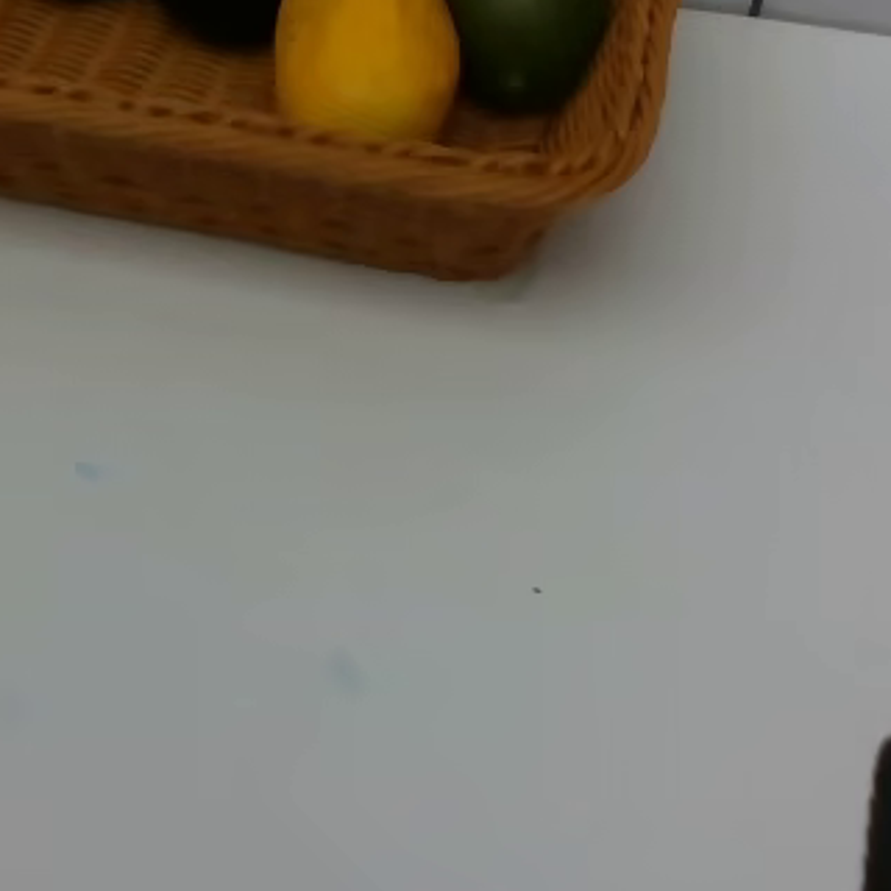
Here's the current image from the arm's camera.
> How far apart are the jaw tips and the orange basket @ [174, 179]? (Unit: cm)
45
